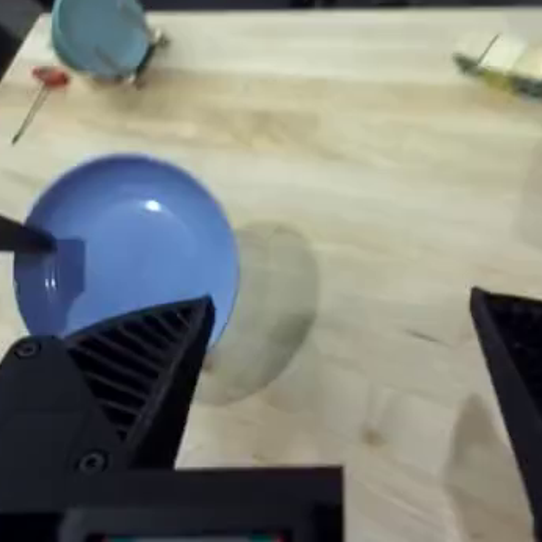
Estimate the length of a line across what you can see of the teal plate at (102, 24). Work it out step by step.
True span ≈ 11.2 cm
Opposite edges: (52, 27), (146, 27)
Span in the image = 146 − 52 = 94 px
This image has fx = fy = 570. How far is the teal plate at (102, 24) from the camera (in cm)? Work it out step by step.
Distance from the camera = focal length × true span ÷ span in the image = 570 × 11.2 ÷ 94 = 67.9 cm
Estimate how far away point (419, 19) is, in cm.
57.5
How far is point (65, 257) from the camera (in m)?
0.446
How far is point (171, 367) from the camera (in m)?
0.151
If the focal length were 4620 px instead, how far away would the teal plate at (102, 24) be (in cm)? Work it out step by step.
Distance from the camera = focal length × true span ÷ span in the image = 4620 × 11.2 ÷ 94 = 550.5 cm
